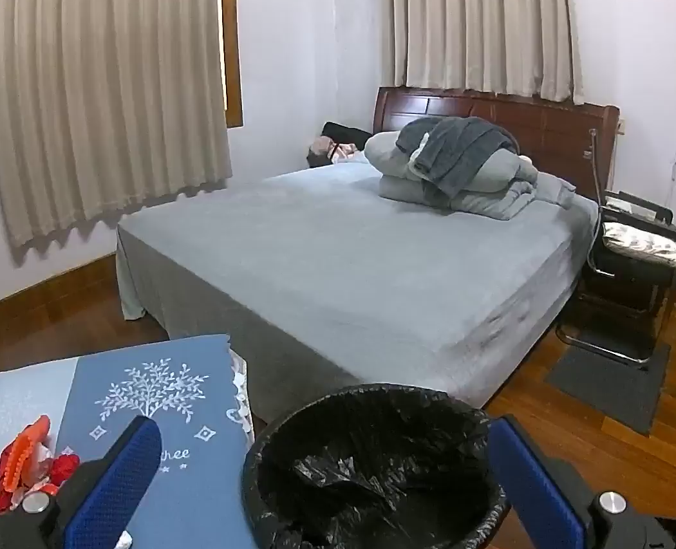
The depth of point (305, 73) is 2.922 m.
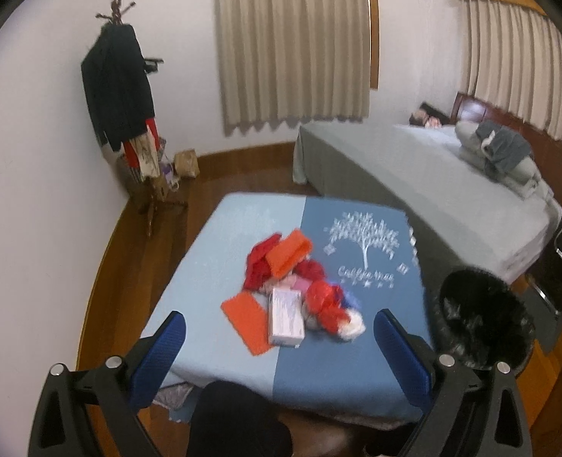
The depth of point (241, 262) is 0.538 m.
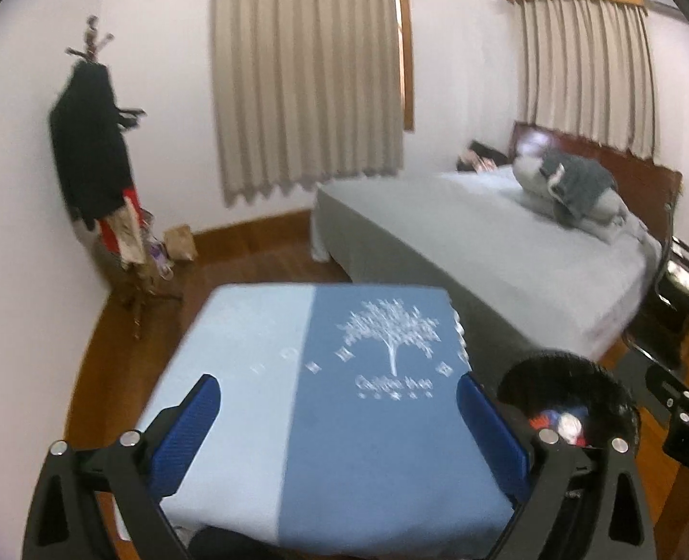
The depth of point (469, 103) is 2.550 m.
